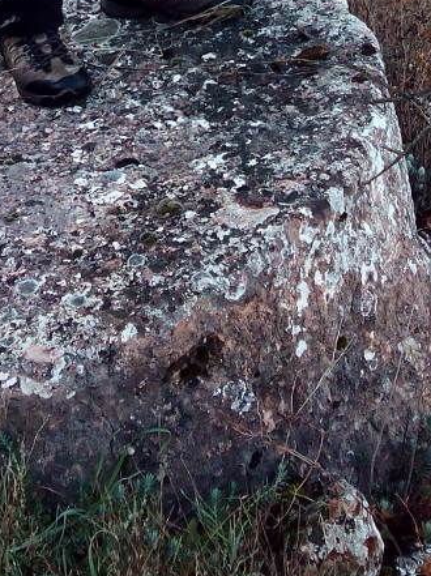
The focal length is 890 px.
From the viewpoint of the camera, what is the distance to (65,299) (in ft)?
7.04

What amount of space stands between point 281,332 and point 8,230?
77 centimetres

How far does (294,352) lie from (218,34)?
132cm

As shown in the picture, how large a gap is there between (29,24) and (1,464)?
145 centimetres

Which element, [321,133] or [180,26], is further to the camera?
[180,26]

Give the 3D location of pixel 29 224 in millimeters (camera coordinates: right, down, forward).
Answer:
(-496, -170, 2356)

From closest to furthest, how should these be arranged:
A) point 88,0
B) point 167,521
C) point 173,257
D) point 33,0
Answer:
point 167,521 < point 173,257 < point 33,0 < point 88,0

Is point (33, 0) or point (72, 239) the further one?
point (33, 0)

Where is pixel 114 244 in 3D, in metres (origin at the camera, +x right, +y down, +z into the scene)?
(-0.26, -0.11, 2.27)

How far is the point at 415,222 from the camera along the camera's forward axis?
2970 millimetres

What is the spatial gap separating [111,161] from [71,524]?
106 centimetres

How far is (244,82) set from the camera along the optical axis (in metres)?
2.78

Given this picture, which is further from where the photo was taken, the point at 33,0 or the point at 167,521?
the point at 33,0

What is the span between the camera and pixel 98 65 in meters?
2.90

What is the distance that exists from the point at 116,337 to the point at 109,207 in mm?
467

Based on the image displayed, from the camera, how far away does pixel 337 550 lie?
1.99 meters

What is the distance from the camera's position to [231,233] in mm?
2223

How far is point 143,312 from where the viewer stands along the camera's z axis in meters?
2.09

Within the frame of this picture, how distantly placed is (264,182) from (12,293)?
721mm

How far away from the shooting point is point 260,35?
2994mm

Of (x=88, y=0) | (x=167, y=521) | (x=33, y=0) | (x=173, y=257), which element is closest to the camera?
(x=167, y=521)

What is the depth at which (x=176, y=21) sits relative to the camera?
10.1 ft

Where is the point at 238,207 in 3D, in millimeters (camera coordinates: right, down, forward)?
(59, -209, 2301)
